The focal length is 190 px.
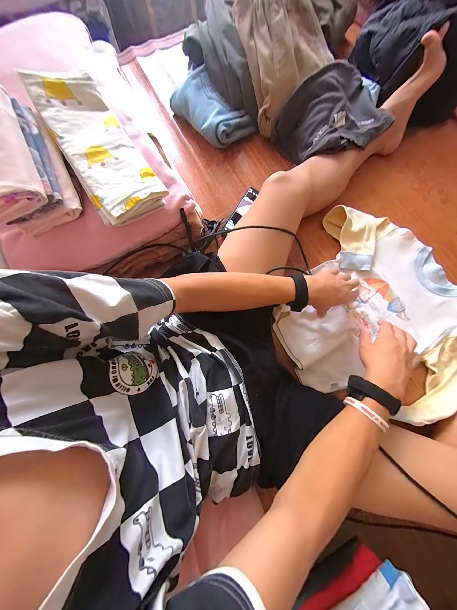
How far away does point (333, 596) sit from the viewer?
325 millimetres

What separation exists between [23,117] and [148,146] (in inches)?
8.61

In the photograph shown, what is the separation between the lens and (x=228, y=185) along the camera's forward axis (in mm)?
600

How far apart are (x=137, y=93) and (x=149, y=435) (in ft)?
3.423

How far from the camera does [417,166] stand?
58.2 cm

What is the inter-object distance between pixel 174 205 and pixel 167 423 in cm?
43.8

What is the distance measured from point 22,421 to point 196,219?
457 mm

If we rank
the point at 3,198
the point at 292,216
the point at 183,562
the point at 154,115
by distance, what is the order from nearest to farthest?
the point at 183,562 < the point at 3,198 < the point at 292,216 < the point at 154,115

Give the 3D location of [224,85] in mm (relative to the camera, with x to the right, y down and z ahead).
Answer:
(-11, -646, 572)

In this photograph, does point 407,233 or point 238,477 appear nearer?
point 238,477

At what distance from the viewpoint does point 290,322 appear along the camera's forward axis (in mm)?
499

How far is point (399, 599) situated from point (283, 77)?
1060mm

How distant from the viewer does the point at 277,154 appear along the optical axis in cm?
60.6

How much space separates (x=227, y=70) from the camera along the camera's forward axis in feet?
1.768

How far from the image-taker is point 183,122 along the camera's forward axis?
63.8 centimetres

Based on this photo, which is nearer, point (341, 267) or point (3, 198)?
point (3, 198)

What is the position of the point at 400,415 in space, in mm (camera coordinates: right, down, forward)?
(333, 214, 377)

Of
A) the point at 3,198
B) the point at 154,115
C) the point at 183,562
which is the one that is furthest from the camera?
the point at 154,115

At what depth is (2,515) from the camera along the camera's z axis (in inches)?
4.74

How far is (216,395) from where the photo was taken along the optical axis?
0.317m

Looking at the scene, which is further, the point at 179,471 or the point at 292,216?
the point at 292,216

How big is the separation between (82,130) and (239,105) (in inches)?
17.82

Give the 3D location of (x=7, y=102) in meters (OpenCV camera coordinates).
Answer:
(-0.388, -0.356, 0.340)
